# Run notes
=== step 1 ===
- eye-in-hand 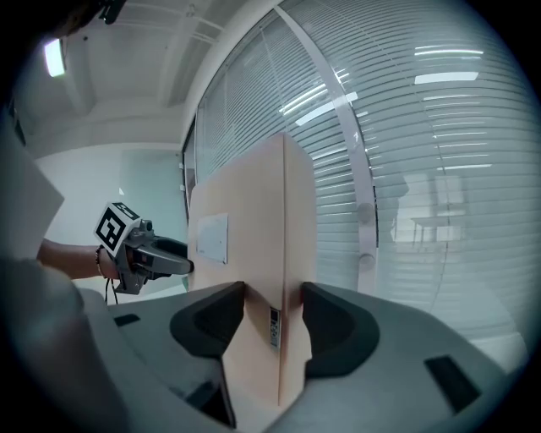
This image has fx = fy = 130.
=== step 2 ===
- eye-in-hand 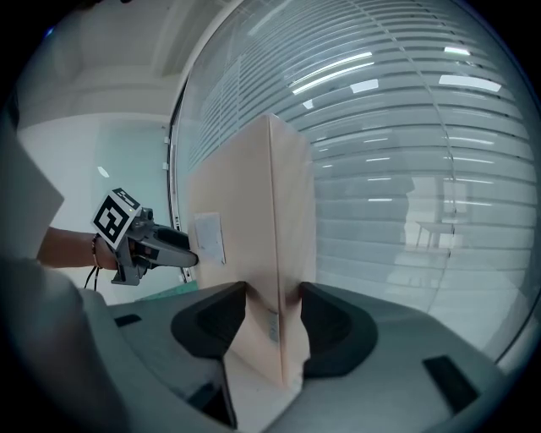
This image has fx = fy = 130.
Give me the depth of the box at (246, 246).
98 mm
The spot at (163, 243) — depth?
162 mm
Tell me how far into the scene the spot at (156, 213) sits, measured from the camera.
1201 mm
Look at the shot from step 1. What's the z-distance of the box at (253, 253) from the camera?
98 mm
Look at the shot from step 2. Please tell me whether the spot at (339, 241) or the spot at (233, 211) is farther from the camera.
The spot at (339, 241)
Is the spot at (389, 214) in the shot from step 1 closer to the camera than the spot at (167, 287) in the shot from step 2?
Yes
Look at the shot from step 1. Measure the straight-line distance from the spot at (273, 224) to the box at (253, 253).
29 mm
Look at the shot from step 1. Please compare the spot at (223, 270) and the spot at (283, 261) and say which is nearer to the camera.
The spot at (283, 261)
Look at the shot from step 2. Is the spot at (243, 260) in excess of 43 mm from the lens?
Yes
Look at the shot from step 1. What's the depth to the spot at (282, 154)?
93 mm
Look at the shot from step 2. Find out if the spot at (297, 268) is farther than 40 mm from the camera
Yes
